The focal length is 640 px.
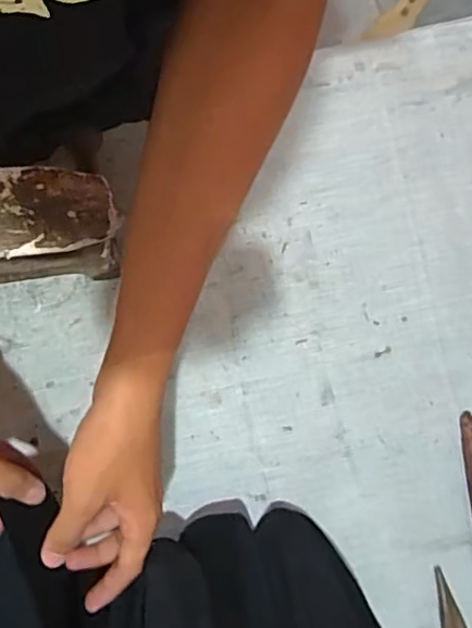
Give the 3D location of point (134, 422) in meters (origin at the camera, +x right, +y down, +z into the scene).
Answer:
(-0.061, 0.065, 0.381)

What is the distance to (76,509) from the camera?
0.379 meters

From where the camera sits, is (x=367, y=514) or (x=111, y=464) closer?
(x=111, y=464)

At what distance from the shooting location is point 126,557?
416 millimetres

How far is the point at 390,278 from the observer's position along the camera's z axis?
2.059 ft

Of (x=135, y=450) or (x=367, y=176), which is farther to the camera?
(x=367, y=176)

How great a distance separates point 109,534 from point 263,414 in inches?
7.39

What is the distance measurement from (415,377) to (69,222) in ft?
1.162

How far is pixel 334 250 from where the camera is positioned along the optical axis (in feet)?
2.051

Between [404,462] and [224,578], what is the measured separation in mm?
192

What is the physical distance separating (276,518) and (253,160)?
0.317 metres

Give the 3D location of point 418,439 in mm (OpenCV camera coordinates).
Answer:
(160, 112, 598)

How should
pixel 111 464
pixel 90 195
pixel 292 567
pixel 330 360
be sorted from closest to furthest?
1. pixel 111 464
2. pixel 90 195
3. pixel 292 567
4. pixel 330 360

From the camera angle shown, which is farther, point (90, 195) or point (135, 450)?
point (90, 195)

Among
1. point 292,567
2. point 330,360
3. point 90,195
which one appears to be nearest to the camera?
point 90,195

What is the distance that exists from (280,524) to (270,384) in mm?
122

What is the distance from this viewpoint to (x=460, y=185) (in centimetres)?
65.6

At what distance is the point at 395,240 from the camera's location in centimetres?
63.7

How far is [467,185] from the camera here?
65.6 centimetres

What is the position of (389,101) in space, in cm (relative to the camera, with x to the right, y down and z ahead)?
(15.0, -21.1, 66.1)

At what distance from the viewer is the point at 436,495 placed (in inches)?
23.34

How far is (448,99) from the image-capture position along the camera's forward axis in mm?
671

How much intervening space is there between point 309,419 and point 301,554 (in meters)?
0.115
